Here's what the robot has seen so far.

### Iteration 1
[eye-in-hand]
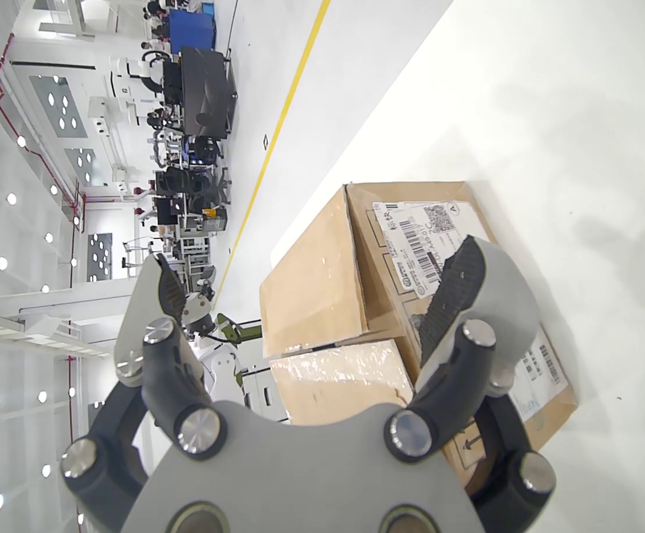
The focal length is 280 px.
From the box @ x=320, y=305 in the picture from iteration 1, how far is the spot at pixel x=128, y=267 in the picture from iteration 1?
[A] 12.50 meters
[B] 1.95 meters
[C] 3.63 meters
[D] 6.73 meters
D
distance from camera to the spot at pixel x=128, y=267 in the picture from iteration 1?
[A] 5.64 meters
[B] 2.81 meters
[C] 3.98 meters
A

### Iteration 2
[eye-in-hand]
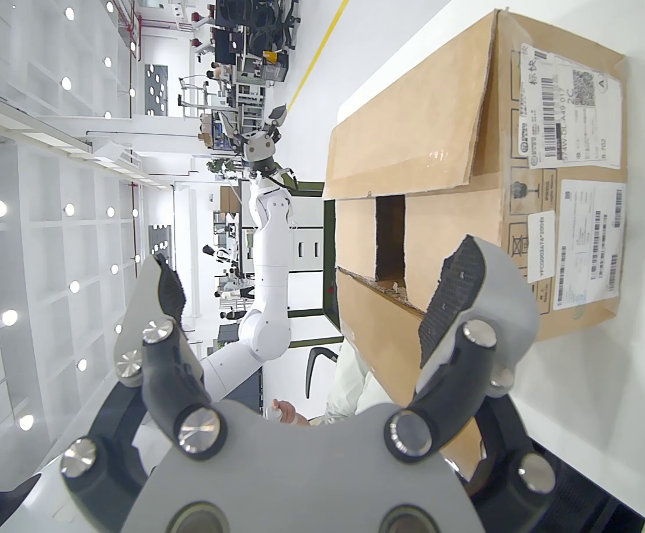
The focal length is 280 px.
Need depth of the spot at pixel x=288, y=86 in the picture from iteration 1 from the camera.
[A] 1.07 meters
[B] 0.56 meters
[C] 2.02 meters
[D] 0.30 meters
C

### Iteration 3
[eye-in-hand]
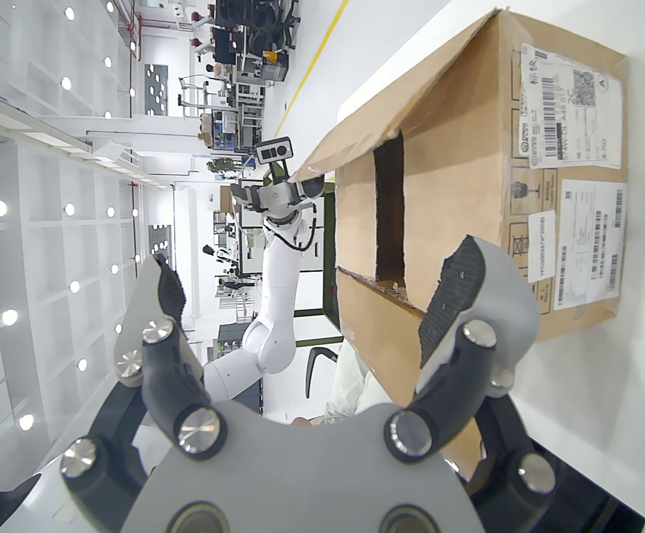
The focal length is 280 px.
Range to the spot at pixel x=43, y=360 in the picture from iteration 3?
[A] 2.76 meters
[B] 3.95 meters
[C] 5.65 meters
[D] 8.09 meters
B

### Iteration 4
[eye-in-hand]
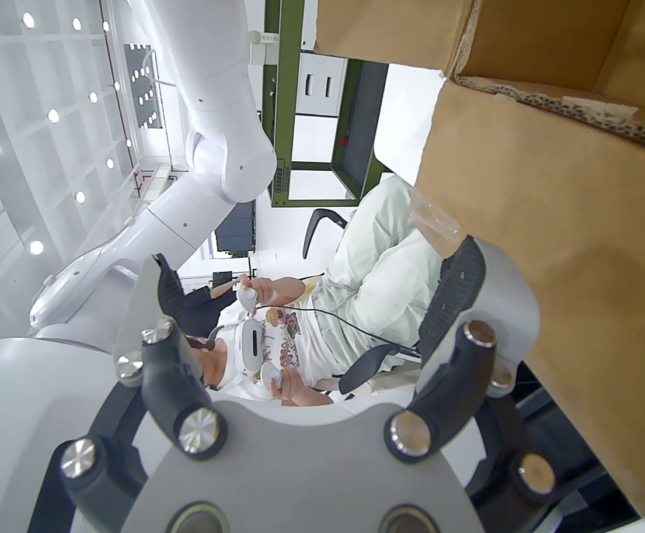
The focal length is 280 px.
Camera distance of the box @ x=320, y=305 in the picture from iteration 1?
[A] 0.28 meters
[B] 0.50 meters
A
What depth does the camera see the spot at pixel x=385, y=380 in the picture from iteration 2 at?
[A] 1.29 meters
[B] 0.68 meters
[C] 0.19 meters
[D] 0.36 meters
D
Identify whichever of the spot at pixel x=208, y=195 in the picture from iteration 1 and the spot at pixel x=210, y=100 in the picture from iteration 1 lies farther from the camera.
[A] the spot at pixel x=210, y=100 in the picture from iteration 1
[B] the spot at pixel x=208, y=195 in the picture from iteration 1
B
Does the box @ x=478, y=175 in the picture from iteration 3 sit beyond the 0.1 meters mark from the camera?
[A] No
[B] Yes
B
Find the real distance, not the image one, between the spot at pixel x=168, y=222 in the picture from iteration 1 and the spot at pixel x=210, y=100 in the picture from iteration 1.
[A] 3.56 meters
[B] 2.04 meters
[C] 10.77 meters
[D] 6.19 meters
B
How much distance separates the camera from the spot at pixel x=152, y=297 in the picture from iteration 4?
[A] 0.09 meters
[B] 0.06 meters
A
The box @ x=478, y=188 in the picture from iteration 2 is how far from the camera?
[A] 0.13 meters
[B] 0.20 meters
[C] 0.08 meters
B
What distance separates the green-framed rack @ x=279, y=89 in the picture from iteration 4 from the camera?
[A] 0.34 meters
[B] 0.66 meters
B
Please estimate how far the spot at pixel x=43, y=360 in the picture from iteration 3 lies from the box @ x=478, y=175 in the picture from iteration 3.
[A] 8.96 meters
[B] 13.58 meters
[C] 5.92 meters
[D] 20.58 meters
C
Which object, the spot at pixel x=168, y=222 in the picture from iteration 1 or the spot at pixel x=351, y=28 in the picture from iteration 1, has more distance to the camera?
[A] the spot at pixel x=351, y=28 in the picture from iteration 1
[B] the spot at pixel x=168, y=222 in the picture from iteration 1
B
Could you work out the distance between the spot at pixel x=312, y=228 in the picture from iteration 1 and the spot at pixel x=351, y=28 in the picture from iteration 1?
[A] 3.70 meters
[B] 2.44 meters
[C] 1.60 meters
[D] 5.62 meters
C
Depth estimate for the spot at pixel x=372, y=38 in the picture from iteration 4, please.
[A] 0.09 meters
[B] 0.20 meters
B
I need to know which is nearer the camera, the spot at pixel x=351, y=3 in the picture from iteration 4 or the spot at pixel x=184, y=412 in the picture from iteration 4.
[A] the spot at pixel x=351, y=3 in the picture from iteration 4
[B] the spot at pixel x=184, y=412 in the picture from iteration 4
B
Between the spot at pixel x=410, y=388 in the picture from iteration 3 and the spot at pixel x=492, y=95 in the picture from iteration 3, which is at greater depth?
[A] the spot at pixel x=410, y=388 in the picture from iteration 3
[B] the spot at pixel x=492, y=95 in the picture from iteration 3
A
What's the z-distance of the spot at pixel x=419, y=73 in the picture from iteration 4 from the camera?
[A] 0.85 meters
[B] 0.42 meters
B
